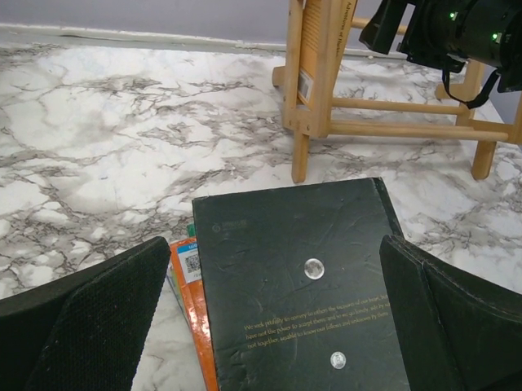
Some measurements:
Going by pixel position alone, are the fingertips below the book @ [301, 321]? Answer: No.
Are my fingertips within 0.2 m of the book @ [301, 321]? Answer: Yes.
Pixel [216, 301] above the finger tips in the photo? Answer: No.
